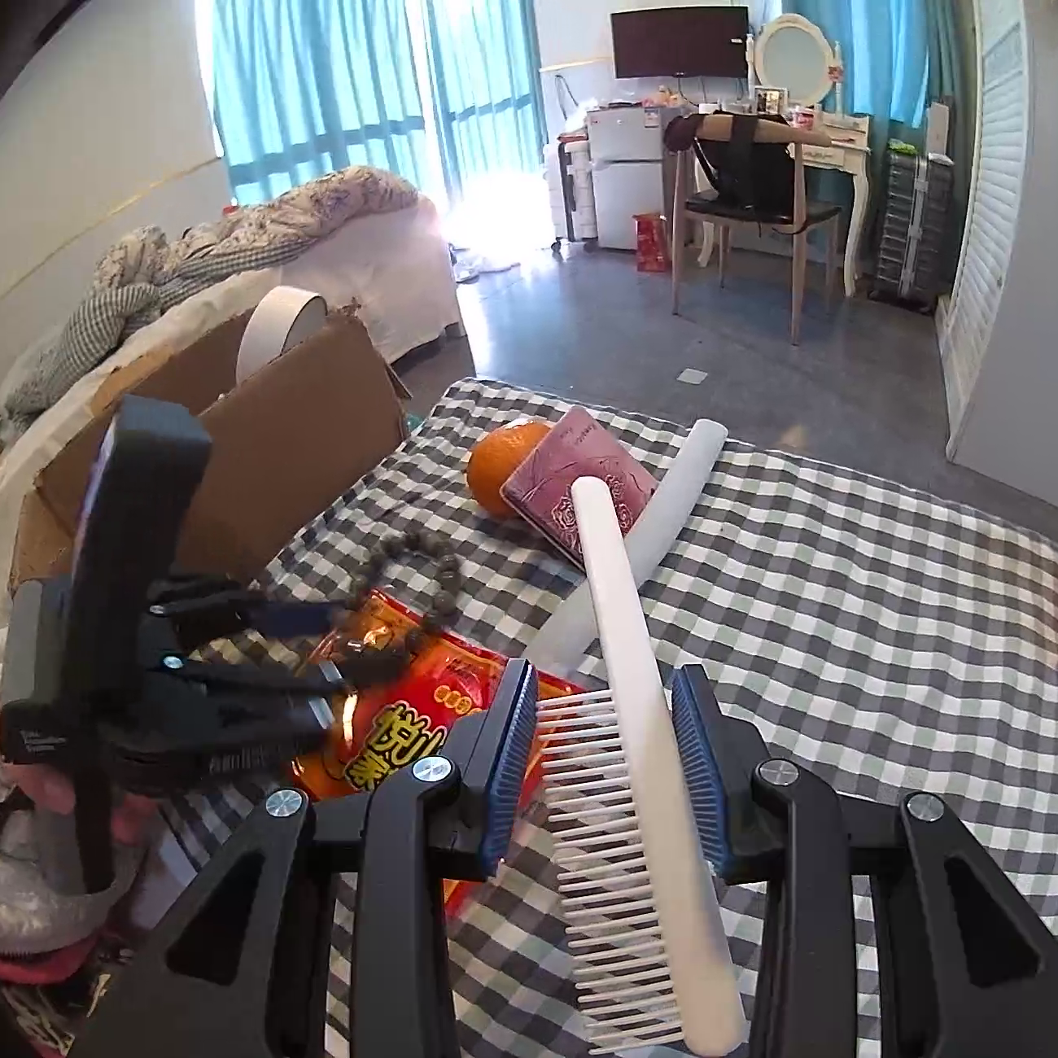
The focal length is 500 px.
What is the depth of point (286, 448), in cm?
24.9
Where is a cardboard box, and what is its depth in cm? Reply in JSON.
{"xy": [318, 417], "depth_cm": 26.4}
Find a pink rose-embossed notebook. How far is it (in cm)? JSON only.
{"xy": [580, 446], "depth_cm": 24.8}
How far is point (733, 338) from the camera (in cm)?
151.7
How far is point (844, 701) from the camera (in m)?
0.18
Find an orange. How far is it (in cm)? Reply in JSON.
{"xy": [508, 446], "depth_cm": 24.8}
